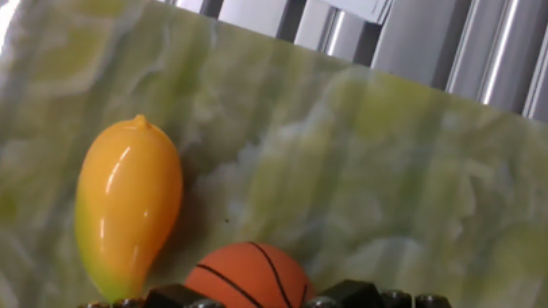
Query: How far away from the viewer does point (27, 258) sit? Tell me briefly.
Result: Depth: 296 mm.
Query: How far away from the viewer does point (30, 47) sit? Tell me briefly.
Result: Depth: 298 mm.
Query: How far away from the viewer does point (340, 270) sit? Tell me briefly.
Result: Depth: 295 mm.
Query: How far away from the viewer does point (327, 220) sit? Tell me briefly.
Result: Depth: 296 mm.
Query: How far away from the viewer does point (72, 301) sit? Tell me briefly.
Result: Depth: 295 mm.
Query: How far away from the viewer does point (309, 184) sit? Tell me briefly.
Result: Depth: 296 mm.
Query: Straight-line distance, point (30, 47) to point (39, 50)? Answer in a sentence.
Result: That's roughly 5 mm.
